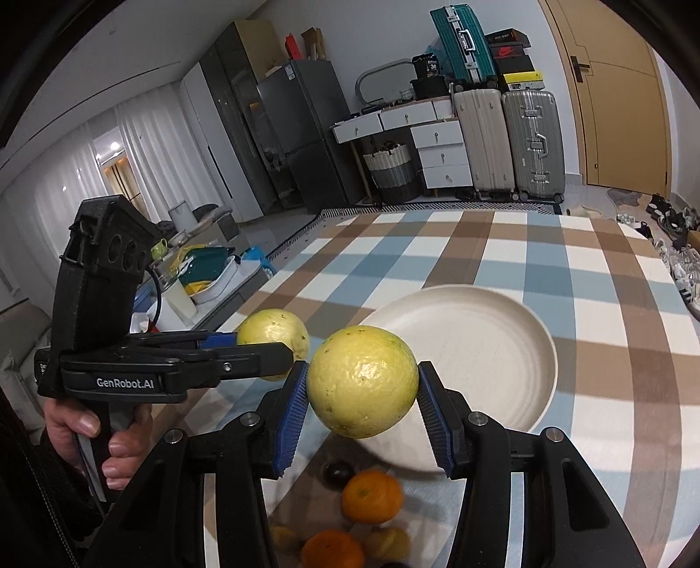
The greener fruit seen at (363, 373) has a width of 5 cm.
The estimated distance from the greener fruit seen at (363, 373) to the cream plate seen at (489, 350) is 18 cm.
